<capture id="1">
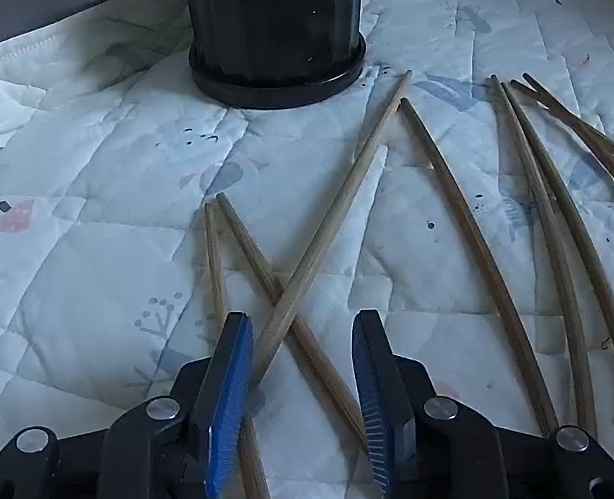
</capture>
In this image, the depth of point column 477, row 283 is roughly 17.0 centimeters.
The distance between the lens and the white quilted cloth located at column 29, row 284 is 17.3 centimeters.
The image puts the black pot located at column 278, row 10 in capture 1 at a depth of 20.0 centimeters.
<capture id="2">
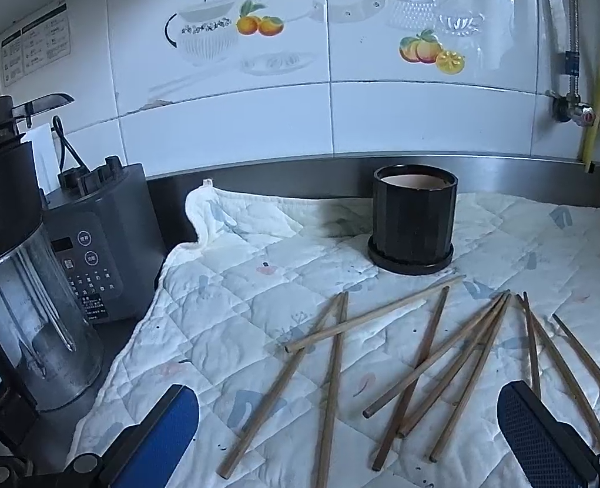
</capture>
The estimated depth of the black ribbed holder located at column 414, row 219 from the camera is 39.8 centimeters.
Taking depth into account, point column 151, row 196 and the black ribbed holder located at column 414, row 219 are 38.1 centimeters apart.
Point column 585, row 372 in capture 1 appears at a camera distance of 14.2 centimeters.
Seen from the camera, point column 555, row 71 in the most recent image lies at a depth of 43.4 centimeters.
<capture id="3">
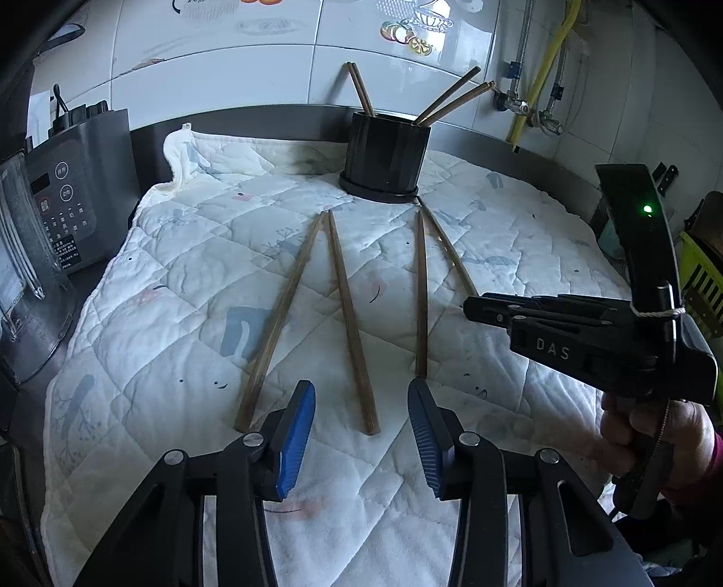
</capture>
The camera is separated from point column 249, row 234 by 24.3 centimeters.
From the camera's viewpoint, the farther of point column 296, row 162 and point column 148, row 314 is point column 296, row 162.
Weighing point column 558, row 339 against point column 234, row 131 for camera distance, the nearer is point column 558, row 339.
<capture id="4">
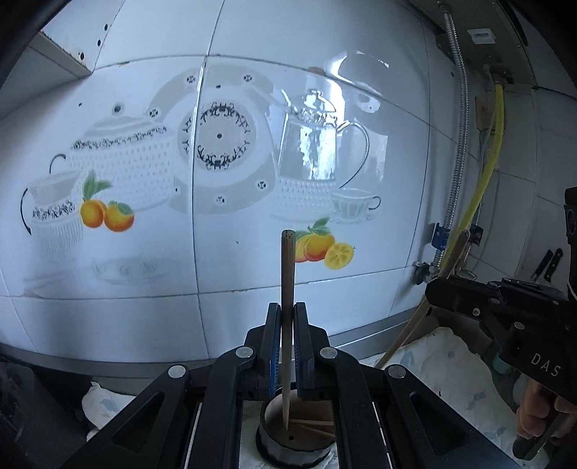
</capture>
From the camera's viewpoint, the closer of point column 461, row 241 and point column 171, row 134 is point column 461, row 241.
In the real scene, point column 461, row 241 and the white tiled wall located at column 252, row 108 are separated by 20.4 centimeters, point to point.
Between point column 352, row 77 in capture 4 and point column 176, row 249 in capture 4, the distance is 27.6 centimeters.
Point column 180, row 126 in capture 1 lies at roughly 23.2 centimeters from the camera.
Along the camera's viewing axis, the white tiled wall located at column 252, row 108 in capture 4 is 17.8 centimeters out.
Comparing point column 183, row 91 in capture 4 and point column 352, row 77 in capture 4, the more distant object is point column 352, row 77 in capture 4.
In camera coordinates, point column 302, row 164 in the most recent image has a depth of 21.9 centimeters.
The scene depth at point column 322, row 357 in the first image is 15.2 centimeters.
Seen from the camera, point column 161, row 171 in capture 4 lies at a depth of 16.9 centimeters.
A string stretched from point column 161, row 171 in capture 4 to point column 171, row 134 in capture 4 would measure 3.5 centimeters.
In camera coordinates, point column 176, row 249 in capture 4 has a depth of 20.2 centimeters.
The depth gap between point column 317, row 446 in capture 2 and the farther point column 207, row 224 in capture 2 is 28.5 centimeters.
